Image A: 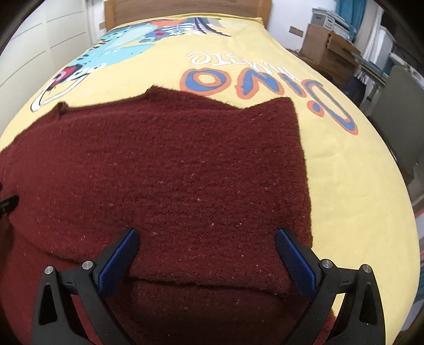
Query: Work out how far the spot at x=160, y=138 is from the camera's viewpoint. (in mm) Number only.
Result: 136
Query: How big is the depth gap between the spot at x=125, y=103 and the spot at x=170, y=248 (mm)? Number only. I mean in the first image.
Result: 73
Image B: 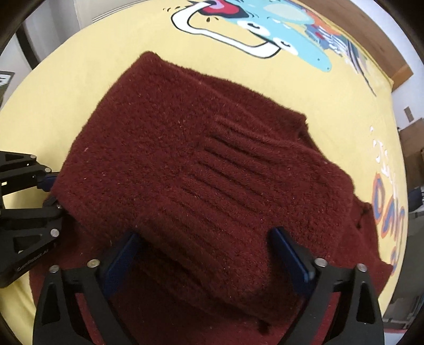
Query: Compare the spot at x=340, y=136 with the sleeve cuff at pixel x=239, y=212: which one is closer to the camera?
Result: sleeve cuff at pixel x=239, y=212
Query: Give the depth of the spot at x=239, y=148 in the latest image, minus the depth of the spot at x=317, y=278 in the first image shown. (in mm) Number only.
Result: 69
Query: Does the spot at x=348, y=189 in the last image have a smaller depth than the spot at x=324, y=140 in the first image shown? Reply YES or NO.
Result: YES
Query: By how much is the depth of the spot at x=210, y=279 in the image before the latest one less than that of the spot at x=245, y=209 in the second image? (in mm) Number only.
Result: 29
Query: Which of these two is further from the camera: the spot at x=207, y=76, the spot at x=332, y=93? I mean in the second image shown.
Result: spot at x=332, y=93
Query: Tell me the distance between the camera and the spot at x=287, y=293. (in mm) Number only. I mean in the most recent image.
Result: 84
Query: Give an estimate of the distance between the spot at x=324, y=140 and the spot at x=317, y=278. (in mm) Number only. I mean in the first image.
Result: 176
